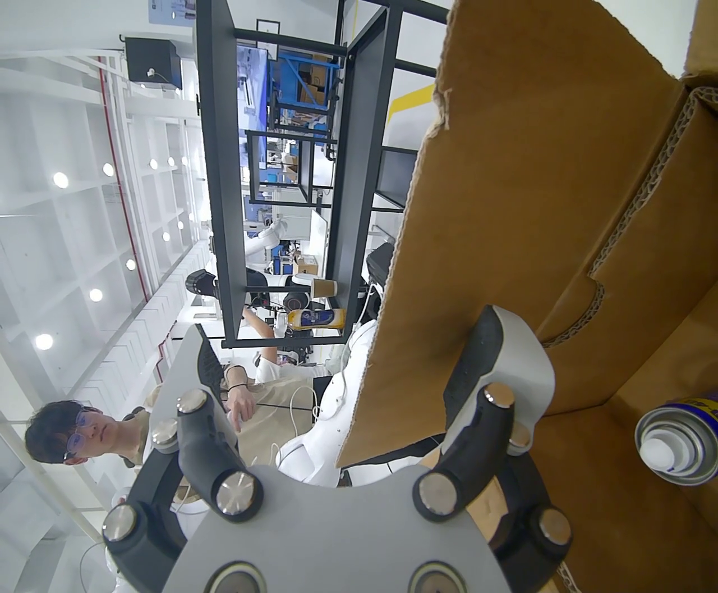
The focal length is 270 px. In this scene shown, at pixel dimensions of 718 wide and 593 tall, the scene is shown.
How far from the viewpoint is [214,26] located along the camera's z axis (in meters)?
0.449

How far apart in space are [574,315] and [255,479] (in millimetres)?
173

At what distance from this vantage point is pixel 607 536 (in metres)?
0.163

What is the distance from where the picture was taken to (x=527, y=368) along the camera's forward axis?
7.7cm

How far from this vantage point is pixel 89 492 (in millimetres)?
2881

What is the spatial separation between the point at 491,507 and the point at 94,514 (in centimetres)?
481.4

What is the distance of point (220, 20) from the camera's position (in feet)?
1.609

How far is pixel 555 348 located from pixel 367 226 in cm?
56.5

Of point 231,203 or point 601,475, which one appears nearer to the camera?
point 601,475

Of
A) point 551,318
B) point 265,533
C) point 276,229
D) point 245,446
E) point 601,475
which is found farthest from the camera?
point 276,229

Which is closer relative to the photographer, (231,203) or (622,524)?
(622,524)

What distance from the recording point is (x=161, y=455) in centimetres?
8.0

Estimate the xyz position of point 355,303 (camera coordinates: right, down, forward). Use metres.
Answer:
(0.011, 0.005, 0.773)

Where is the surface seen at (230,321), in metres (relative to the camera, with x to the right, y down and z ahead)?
(-0.323, 0.050, 0.734)

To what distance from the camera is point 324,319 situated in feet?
2.551

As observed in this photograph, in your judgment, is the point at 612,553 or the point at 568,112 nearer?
the point at 568,112

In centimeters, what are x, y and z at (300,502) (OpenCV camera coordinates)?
(-1.1, 4.2, 5.8)

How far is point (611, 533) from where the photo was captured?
0.164 metres

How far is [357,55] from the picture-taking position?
0.749 meters

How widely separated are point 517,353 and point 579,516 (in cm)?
18.7

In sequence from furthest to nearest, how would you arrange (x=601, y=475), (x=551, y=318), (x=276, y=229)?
(x=276, y=229) > (x=601, y=475) > (x=551, y=318)

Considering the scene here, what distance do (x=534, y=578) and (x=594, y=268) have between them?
13.0cm

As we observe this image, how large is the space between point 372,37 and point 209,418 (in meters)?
0.886
